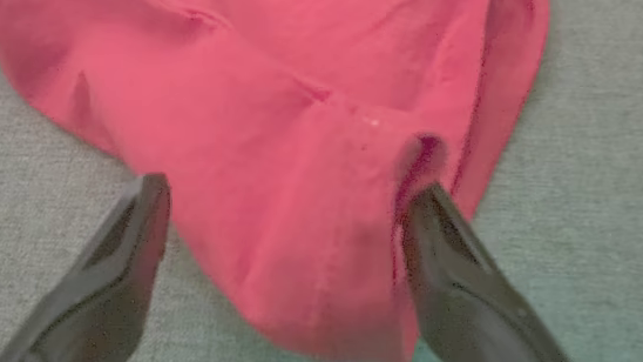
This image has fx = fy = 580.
Input: From the camera, how far is the spot at pixel column 22, row 218? Report lengths in centimetres.
Output: Around 16.9 cm
Input: What's the distance between the spot at pixel column 114, row 299 and the spot at pixel column 453, row 273? Report lengths in centimetres.
Output: Around 4.9 cm
Input: For the spot at pixel column 175, row 140 and the spot at pixel column 114, row 299, which is farther from the camera?
Output: The spot at pixel column 175, row 140
Input: Please compare the spot at pixel column 49, row 195 and the spot at pixel column 453, row 273 and say which is nearer to the camera.
Output: The spot at pixel column 453, row 273
